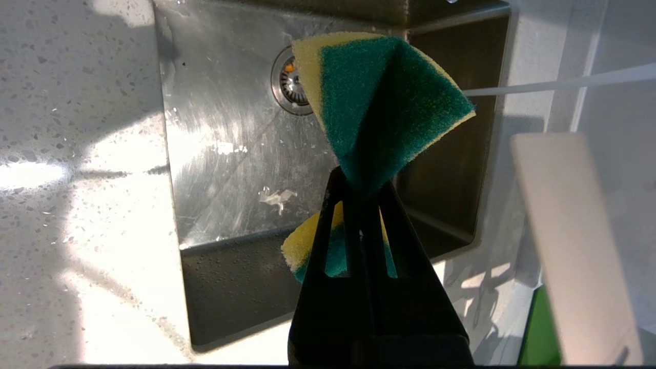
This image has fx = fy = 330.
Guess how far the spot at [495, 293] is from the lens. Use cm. 70 cm
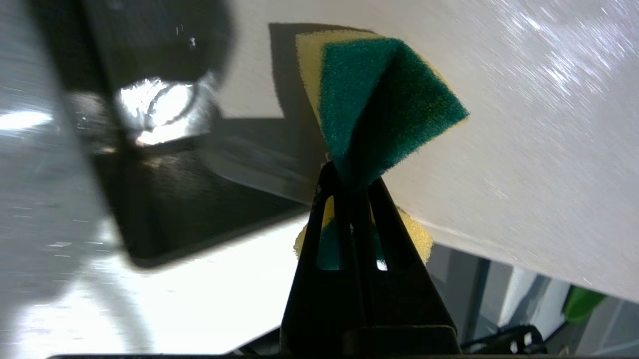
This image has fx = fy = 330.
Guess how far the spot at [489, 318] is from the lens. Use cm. 57 cm
